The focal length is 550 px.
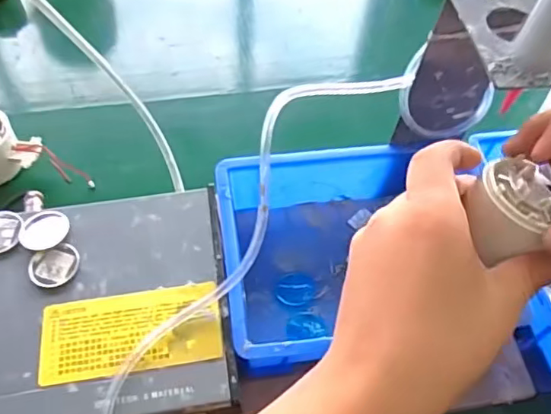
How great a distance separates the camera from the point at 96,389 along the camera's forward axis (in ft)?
1.068

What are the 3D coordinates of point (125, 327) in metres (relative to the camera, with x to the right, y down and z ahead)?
(-0.093, 0.075, 0.347)

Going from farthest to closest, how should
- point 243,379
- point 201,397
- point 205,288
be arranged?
point 243,379 > point 205,288 > point 201,397

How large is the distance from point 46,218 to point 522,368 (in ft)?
1.170

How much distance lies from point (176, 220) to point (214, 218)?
2.6cm

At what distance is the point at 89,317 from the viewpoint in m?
0.351

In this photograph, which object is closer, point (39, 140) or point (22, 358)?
point (22, 358)

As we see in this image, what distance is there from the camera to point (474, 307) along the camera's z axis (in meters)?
0.269

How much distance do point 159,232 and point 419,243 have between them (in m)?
0.191

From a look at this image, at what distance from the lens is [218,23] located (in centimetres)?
61.0

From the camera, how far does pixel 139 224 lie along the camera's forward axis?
1.266 feet

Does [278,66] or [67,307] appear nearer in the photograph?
[67,307]

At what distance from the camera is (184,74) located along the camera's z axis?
1.862 ft

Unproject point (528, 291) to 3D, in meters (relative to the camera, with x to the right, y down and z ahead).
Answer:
(0.135, 0.045, 0.293)

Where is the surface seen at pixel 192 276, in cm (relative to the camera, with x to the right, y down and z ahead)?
(-5.4, 4.6, 36.4)

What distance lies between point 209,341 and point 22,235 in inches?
5.77

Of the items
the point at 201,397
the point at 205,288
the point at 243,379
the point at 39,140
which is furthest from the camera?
the point at 39,140

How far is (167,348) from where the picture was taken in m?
0.340

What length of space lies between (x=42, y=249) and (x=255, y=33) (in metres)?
0.361

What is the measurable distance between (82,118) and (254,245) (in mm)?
242

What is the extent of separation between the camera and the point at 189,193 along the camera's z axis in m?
0.398

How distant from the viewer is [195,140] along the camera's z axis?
55.5 cm
